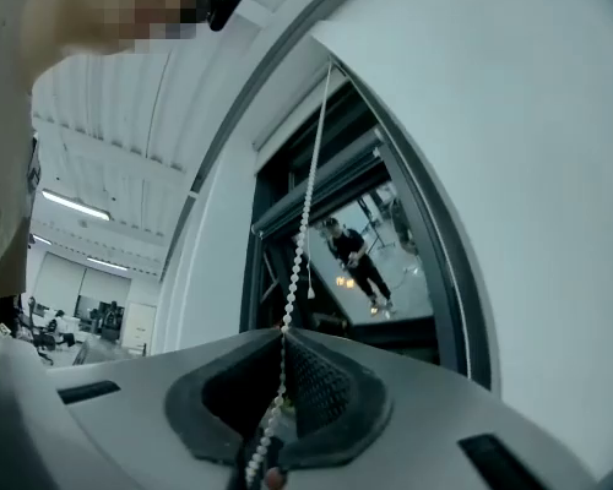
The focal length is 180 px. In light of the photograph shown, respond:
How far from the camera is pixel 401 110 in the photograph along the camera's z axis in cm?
14.6

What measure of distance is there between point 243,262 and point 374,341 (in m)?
0.837

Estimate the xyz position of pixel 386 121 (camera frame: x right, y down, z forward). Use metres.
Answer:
(0.230, -0.338, 0.446)

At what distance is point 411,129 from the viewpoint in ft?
0.440

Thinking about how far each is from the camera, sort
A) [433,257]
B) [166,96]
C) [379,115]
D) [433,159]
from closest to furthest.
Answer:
[433,159] < [433,257] < [379,115] < [166,96]

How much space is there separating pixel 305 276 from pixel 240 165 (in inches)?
31.34

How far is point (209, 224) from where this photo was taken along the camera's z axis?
794 mm

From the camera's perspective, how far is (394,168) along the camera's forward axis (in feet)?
1.462

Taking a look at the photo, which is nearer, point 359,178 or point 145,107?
point 359,178

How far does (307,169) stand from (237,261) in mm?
855

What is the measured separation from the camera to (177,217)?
218.1 cm

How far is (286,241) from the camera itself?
3.374ft

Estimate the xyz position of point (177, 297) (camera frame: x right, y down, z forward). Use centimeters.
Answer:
(-106.8, 44.7, 131.0)

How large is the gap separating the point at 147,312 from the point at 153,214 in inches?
155.22

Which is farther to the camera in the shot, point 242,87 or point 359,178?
point 242,87

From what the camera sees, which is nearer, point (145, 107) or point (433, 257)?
point (433, 257)

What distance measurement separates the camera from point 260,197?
1084 mm

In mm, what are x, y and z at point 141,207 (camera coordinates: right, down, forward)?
(-2476, -564, 2156)

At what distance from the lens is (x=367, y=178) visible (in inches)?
22.58

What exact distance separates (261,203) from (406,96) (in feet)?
3.274

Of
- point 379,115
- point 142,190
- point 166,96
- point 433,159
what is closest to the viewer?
point 433,159

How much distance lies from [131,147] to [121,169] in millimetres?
346

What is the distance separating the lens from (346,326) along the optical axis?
113.9 centimetres
